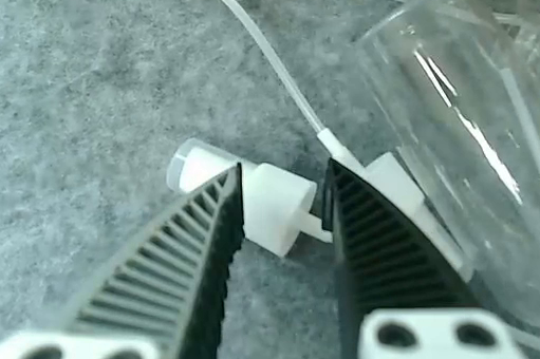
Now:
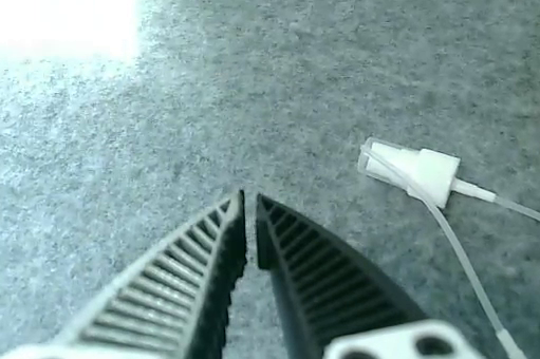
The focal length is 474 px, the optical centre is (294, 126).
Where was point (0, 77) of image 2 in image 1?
out of view
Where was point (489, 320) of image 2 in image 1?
[308, 121]
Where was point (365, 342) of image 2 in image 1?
on the gripper
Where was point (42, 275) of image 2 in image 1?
out of view
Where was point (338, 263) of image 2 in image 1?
on the gripper
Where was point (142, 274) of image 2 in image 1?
on the gripper
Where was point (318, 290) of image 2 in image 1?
on the gripper
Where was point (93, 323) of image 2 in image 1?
on the gripper
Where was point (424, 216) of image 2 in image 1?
[228, 13]
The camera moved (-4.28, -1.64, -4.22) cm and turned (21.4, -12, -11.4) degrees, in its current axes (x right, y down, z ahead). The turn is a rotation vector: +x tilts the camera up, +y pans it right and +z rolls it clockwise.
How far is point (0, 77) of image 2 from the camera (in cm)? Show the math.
Same point in image 1: out of view, so can't triangulate
Depth by eye ≈ 29.1 cm
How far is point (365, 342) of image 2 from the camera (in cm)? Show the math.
Same point in image 1: it moves with the camera, so can't triangulate
Depth by eye ≈ 7.4 cm
